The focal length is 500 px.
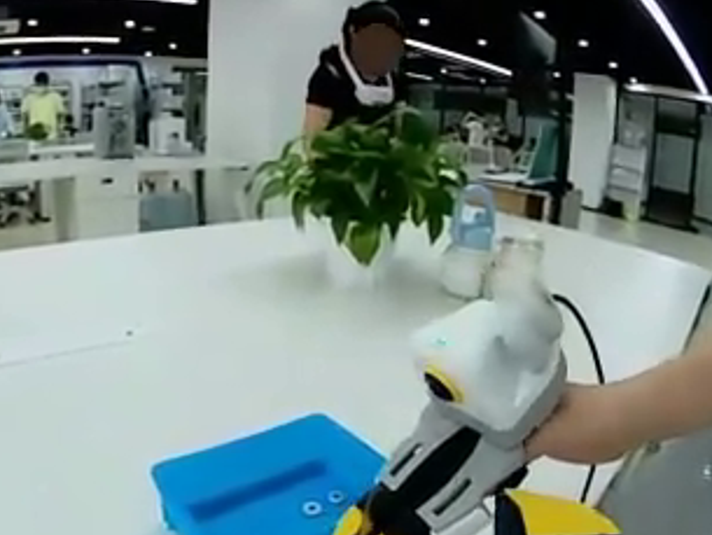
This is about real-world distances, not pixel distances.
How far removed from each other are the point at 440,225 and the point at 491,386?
68.5 centimetres

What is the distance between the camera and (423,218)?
0.867m

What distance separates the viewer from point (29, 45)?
431.2 cm

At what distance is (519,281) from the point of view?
245 mm

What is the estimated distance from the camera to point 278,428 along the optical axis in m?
0.402

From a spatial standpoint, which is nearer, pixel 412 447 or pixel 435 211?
pixel 412 447

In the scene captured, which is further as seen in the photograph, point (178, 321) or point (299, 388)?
point (178, 321)

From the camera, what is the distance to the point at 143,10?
464.0cm

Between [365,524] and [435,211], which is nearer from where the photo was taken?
[365,524]

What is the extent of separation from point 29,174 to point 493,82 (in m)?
5.158

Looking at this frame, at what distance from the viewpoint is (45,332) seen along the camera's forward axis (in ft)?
1.979

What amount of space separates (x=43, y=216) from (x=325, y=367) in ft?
15.685

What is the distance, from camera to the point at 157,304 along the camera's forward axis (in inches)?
29.99

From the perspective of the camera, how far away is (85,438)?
1.356ft

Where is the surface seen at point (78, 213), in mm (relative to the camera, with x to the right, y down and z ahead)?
(-1535, -302, 2427)

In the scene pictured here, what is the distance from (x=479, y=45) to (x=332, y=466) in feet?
18.662

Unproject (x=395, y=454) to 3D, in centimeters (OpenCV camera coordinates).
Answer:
(2.9, 11.7, 29.8)

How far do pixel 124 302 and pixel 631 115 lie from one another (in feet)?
22.708

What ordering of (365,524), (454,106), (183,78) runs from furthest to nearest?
(454,106), (183,78), (365,524)

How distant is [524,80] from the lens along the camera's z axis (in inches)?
76.02

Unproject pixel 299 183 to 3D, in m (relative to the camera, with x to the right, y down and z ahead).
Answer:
(-0.098, -0.150, 0.870)

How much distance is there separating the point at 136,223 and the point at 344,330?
7.614 feet

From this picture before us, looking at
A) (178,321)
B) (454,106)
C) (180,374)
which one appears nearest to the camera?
(180,374)
